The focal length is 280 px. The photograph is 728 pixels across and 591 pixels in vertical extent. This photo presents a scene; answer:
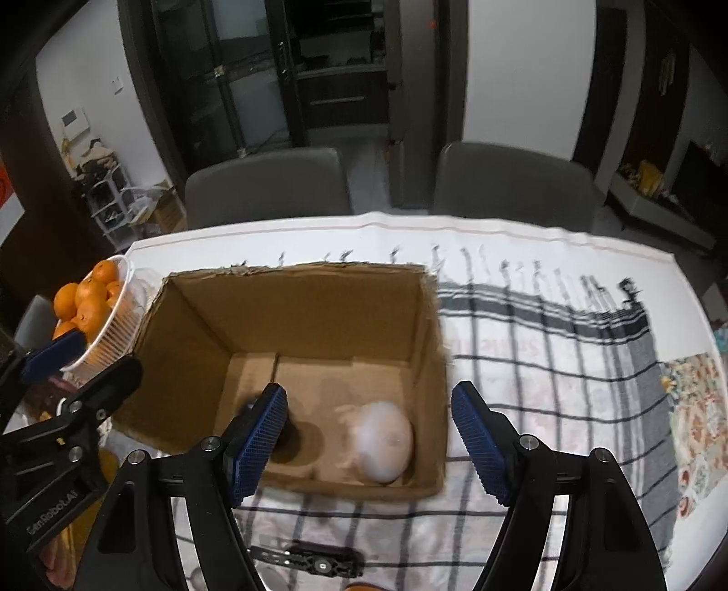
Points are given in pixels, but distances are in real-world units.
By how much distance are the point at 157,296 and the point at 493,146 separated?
1.878 ft

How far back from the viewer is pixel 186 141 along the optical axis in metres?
1.11

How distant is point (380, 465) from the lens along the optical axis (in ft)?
0.62

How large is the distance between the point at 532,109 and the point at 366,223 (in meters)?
1.08

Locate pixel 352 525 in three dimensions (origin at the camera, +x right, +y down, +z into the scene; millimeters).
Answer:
(-15, 203, 213)

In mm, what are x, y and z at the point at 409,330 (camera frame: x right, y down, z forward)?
(37, 15, 247)

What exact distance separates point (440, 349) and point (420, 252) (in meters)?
0.28

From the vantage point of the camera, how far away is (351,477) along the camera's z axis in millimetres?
237

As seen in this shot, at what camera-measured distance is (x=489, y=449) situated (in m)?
0.07

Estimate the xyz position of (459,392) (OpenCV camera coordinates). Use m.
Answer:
(0.036, 0.031, 0.104)

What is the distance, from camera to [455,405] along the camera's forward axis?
10.7 centimetres

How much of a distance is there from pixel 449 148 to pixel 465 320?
1.058ft

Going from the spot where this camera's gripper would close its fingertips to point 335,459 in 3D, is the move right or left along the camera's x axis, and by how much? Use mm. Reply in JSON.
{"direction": "left", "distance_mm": 33}

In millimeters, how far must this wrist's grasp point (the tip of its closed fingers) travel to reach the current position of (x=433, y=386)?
55

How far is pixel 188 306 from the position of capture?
0.24 metres

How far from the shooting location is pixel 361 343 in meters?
0.28

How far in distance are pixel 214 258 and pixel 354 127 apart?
111.56 inches

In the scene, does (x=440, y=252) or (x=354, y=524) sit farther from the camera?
(x=440, y=252)

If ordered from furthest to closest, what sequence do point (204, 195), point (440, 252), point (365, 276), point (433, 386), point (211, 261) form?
1. point (204, 195)
2. point (211, 261)
3. point (440, 252)
4. point (365, 276)
5. point (433, 386)

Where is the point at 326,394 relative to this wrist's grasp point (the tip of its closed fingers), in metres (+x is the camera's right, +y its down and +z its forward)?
(-0.045, 0.049, 0.157)

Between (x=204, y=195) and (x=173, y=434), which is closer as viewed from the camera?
(x=173, y=434)

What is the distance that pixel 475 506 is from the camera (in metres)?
0.21

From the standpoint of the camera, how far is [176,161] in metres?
1.13

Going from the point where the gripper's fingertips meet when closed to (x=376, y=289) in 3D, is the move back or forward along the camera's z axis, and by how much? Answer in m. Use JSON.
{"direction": "forward", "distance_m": 0.074}

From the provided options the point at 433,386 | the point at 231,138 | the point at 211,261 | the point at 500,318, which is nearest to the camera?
the point at 433,386

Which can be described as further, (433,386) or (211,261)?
(211,261)

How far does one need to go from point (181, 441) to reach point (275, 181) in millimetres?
450
